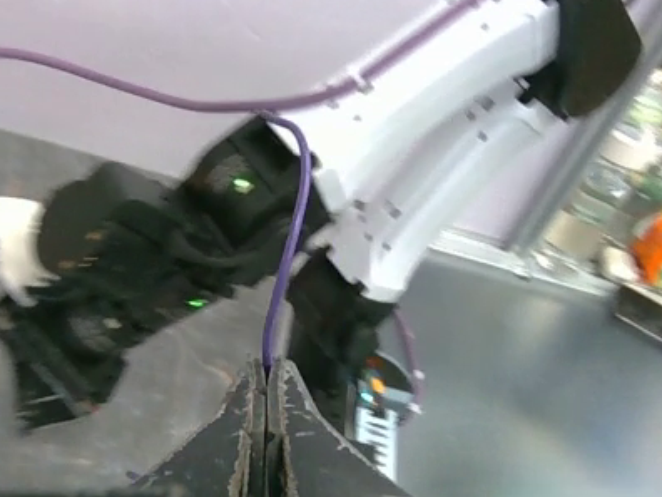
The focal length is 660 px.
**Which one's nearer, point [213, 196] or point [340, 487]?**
point [340, 487]

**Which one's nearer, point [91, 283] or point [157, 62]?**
point [91, 283]

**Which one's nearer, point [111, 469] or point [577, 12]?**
point [577, 12]

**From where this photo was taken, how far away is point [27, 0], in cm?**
74.3 cm

